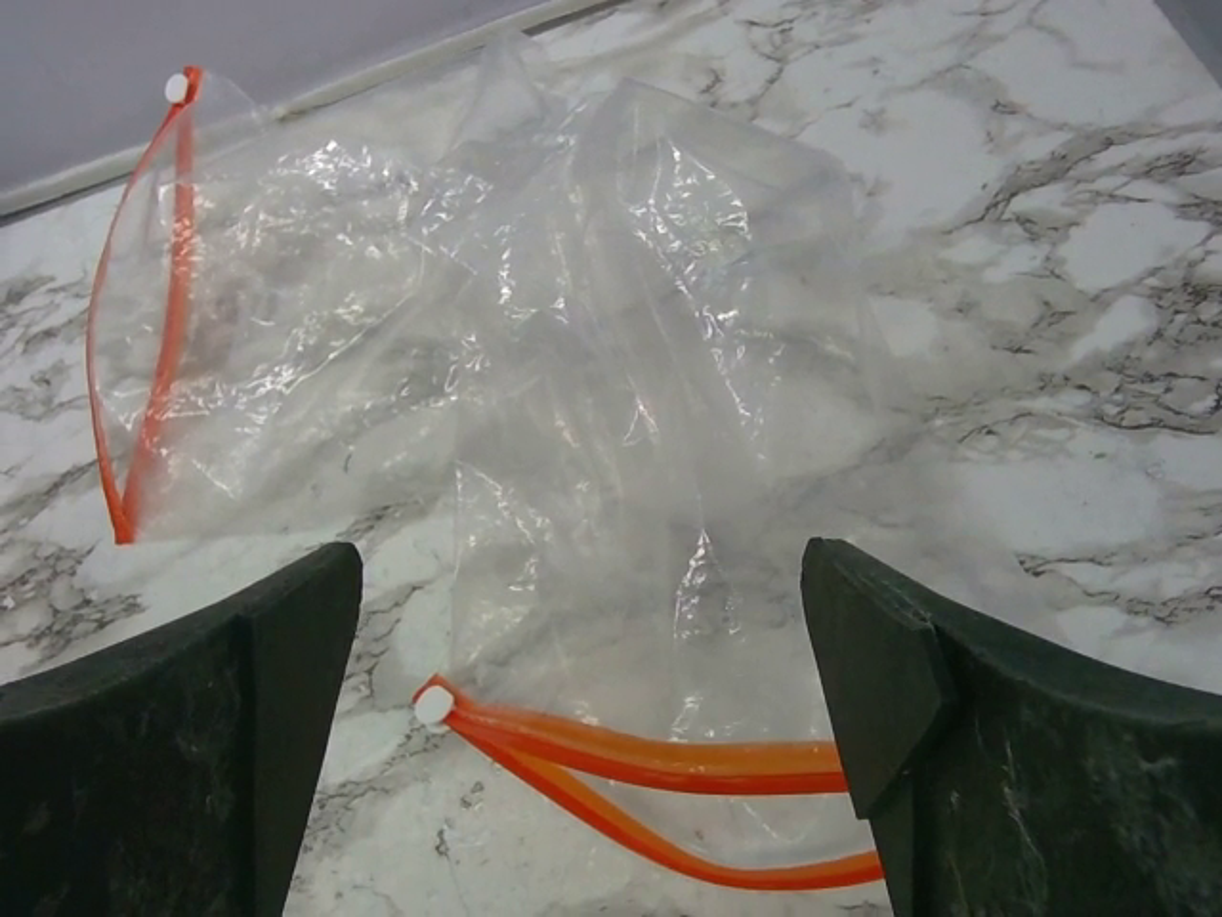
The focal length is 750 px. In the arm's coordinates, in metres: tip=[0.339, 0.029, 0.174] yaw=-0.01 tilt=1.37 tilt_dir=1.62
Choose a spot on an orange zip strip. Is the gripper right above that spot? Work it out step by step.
Orange zip strip: pixel (121, 501)
Spot straight below the gripper: (706, 697)
Offset right in the image ≈ -0.305 m
Offset up in the image ≈ 0.118 m
Image right, in the arm's axes = (cos(yaw), sin(yaw)) = (cos(-0.01), sin(-0.01)) = (1.000, -0.010)
Image up, in the arm's axes = (-sin(yaw), cos(yaw)) = (0.010, 1.000)
Move = offset right × image right + offset up × image up = -0.305 × (1.000, -0.010) + 0.118 × (0.010, 1.000) = (-0.304, 0.121) m
New position = tip + move = (0.339, 0.029) + (-0.304, 0.121) = (0.035, 0.150) m
Distance to move = √((-0.304)² + 0.121²) = 0.327 m
Lined up (within 0.02 m)? 0.327 ≥ 0.02, so no
